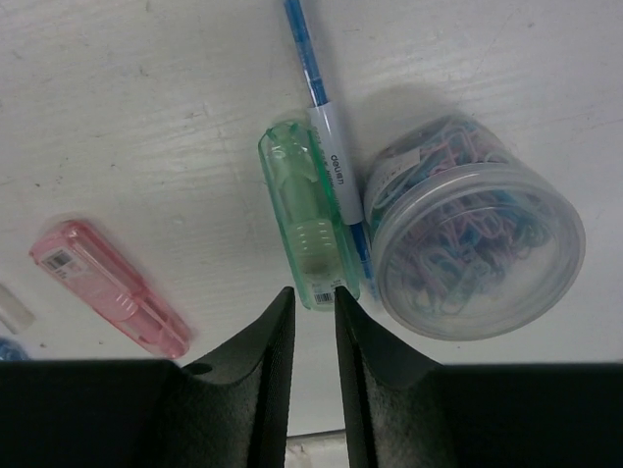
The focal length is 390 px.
**Could you estimate how far the point at [151, 176] is from the camera?
1. 15.3 cm
2. 41.1 cm
3. 25.0 cm**
1

**Looking at this photo, what's the depth of the point at [463, 61]?
1. 7.0 cm
2. 12.8 cm**
2

**Estimate the distance from the camera to the point at [419, 41].
1. 12.6 cm
2. 21.5 cm
3. 37.0 cm**
1

